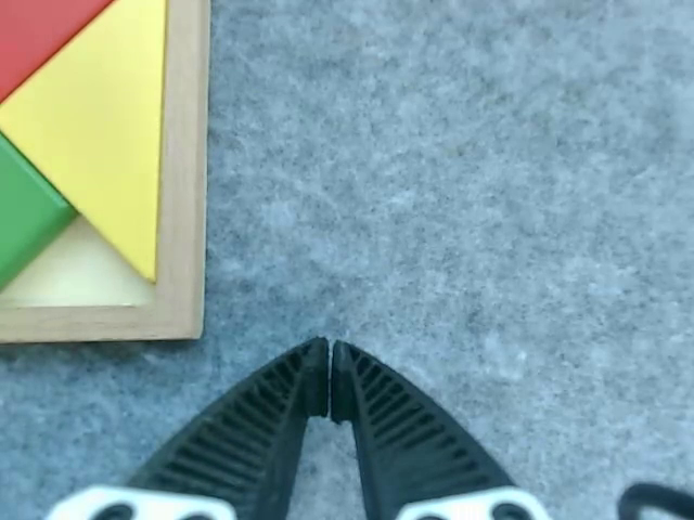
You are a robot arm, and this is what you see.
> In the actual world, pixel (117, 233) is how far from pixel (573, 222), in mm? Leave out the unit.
127
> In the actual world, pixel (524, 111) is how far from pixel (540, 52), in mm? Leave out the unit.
20
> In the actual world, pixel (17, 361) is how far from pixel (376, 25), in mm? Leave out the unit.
143
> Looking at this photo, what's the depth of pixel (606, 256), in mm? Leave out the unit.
140
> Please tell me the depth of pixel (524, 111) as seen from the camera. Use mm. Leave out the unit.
147
